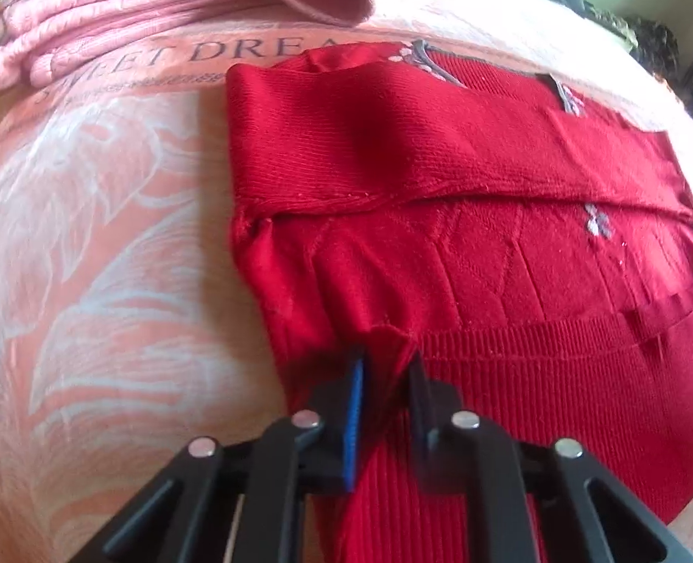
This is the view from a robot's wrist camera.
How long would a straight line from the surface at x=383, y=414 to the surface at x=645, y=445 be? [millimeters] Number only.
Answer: 146
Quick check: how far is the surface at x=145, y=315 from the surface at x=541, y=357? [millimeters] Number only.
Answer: 180
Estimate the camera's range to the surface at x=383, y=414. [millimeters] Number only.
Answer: 106
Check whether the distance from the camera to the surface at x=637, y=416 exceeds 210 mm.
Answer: no
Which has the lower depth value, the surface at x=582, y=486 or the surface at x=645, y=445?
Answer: surface at x=582, y=486
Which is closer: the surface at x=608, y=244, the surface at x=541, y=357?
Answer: surface at x=541, y=357
